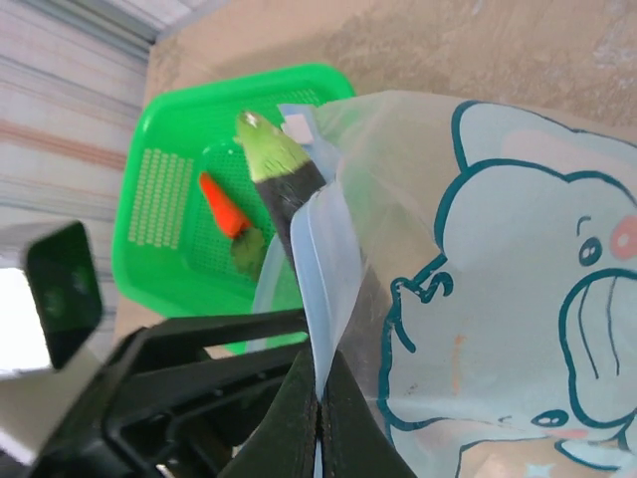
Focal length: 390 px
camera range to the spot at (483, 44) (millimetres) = 346
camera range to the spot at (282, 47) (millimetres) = 516
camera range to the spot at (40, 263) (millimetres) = 116
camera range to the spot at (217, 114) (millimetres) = 470
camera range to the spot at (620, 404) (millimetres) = 240
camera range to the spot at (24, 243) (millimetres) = 115
